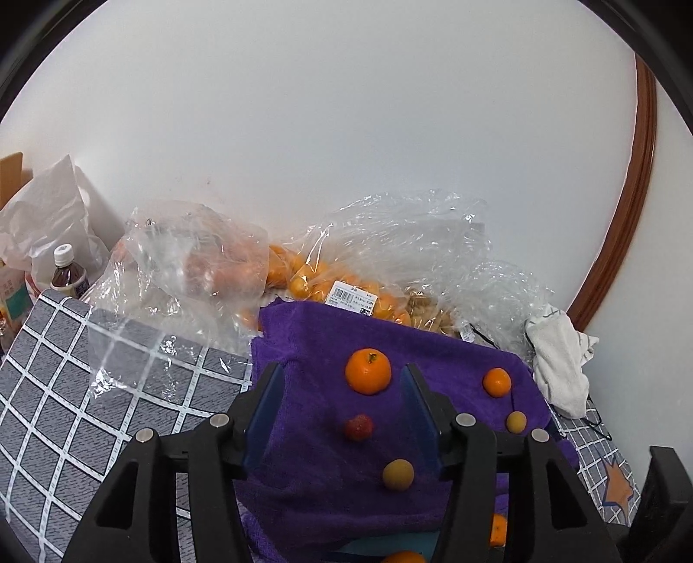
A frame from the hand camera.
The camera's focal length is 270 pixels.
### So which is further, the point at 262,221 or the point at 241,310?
The point at 262,221.

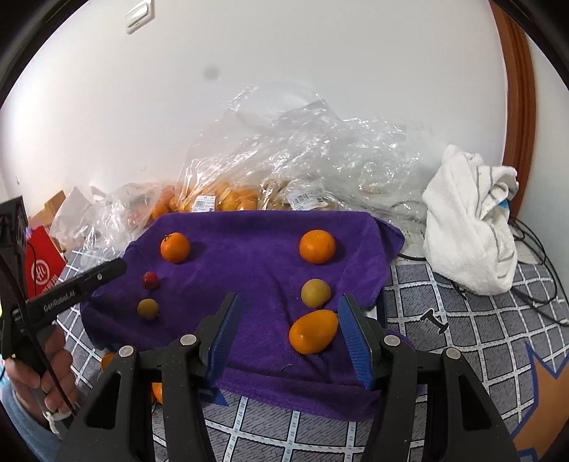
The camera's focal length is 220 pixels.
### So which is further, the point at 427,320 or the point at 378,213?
The point at 378,213.

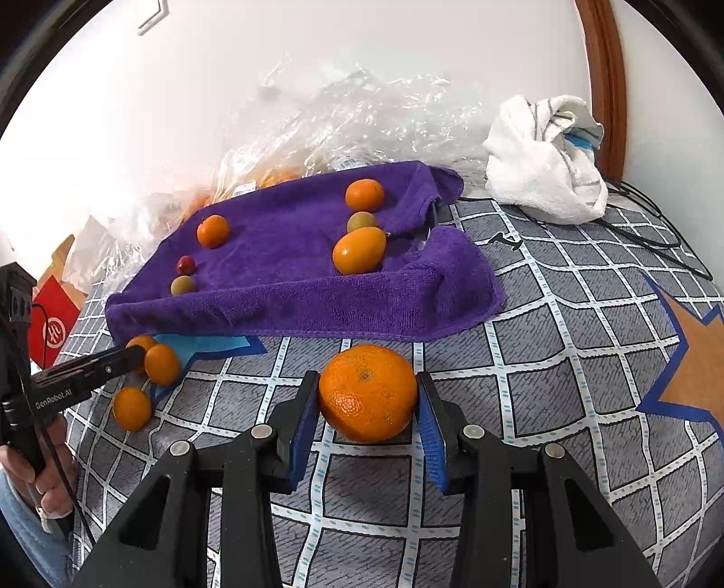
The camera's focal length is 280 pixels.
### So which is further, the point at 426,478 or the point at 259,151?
The point at 259,151.

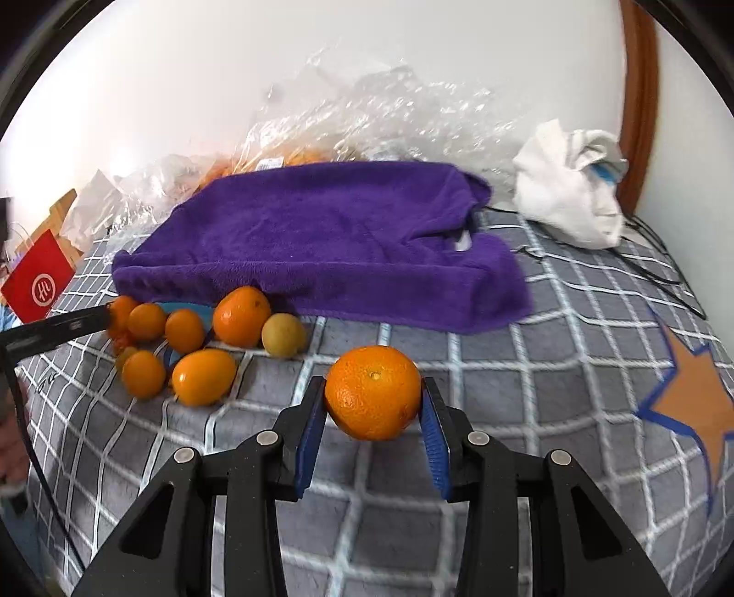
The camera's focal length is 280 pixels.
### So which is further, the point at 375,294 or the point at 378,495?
The point at 375,294.

